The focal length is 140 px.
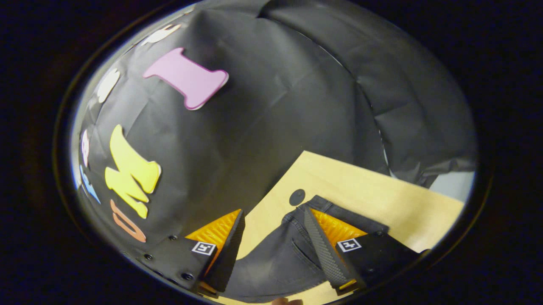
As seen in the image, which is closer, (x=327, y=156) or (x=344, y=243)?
(x=344, y=243)

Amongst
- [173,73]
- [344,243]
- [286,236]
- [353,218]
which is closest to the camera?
[344,243]

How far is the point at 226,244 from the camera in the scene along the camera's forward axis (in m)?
0.072

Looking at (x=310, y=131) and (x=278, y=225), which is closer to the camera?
(x=278, y=225)

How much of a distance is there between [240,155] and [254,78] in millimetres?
283

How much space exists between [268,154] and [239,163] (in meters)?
0.099

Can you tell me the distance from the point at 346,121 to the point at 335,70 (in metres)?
0.229

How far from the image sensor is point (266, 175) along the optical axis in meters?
0.455

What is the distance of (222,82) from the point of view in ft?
1.060

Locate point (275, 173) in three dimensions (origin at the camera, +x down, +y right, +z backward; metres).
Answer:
(0.067, 0.011, -0.467)

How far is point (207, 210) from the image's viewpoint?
1.297ft

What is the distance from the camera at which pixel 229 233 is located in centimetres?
8.7

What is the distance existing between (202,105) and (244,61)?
21.6cm

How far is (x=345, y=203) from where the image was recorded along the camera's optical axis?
0.705ft

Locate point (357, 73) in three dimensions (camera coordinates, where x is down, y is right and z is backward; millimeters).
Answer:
(-373, 339, -367)

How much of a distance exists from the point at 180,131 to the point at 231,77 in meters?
0.236

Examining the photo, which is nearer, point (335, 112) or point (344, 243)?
point (344, 243)

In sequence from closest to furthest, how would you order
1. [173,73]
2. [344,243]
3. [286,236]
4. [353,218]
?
[344,243] → [353,218] → [286,236] → [173,73]

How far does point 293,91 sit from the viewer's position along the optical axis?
0.405 metres

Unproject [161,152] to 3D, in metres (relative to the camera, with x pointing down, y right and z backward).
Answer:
(-0.013, -0.332, -0.309)

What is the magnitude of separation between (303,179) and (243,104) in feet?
1.002

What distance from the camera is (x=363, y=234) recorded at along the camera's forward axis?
0.226 feet

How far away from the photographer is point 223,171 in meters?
0.389
